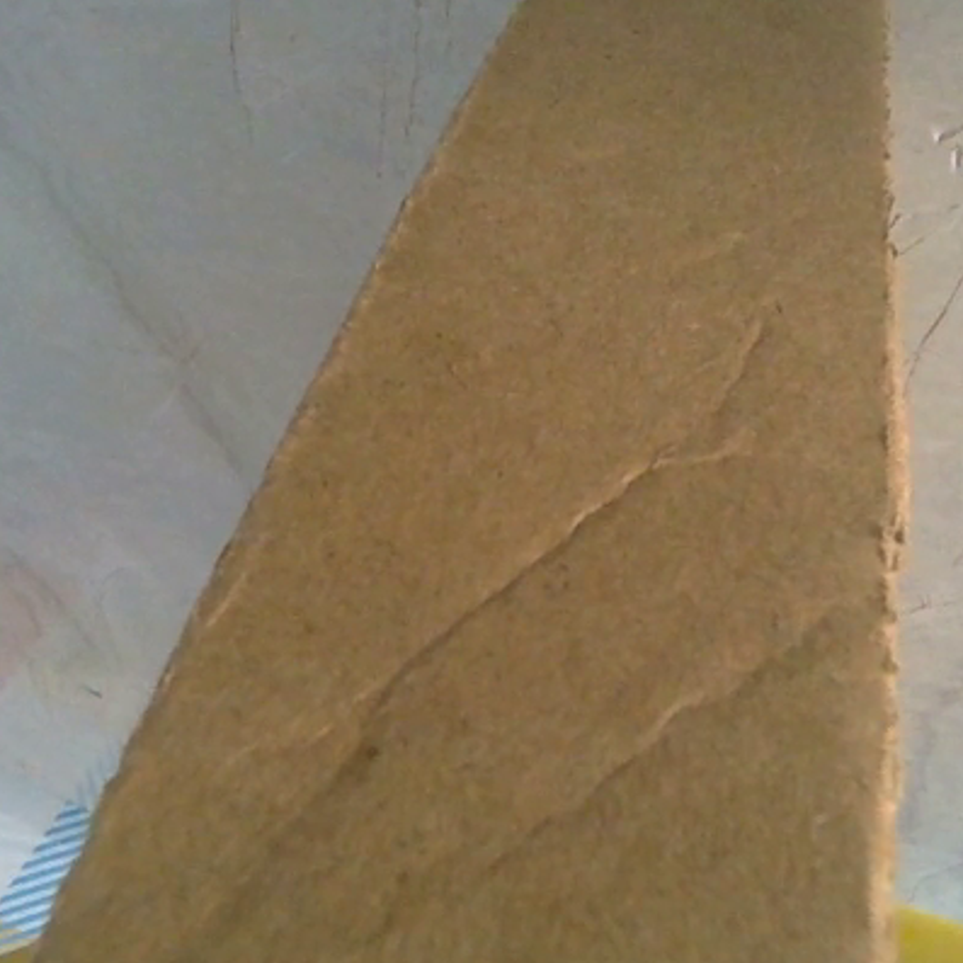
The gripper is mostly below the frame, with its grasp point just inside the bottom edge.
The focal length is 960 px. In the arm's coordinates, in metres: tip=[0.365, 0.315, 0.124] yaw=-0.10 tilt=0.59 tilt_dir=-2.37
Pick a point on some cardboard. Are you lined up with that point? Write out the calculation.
Cardboard: at (493, 833)
Where the gripper would land: (767, 301)
Offset right in the image: about 0.003 m
Offset up in the image: about 0.041 m (measured parallel to the ground, though from here the point appears below the landing spot)
Image right, in the arm's axes = (cos(yaw), sin(yaw)) = (cos(-0.10), sin(-0.10)) = (0.995, -0.100)
Image up, in the arm's axes = (-sin(yaw), cos(yaw)) = (0.100, 0.995)
Move = offset right * image right + offset up * image up = 0.003 * (0.995, -0.100) + 0.041 * (0.100, 0.995) = (0.007, 0.040) m
Goal = tip + move = (0.365, 0.315) + (0.007, 0.040) = (0.372, 0.355) m
Length of the move = sqrt(0.007^2 + 0.040^2) = 0.041 m
Lined up (within 0.02 m)? 0.041 >= 0.02, so no
